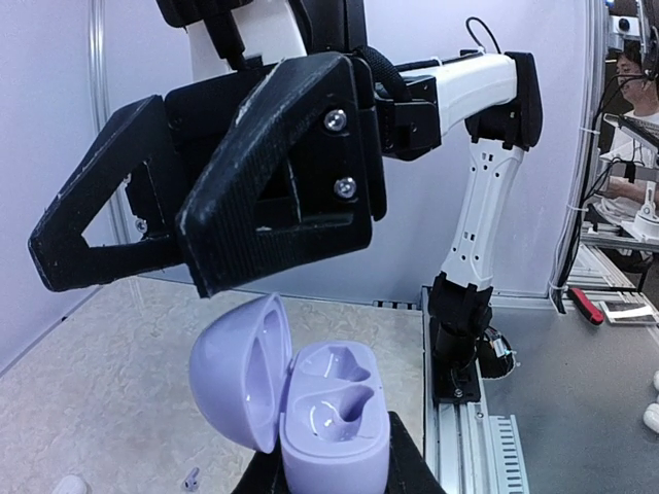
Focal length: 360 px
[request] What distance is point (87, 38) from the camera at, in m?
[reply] 0.600 m
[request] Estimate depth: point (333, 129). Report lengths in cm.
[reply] 9.9 cm
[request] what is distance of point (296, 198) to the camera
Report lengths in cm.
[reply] 10.8 cm
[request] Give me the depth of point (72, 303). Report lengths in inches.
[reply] 26.4 in
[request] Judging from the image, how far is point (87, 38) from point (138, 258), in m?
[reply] 0.857 m
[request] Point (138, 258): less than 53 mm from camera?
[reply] no
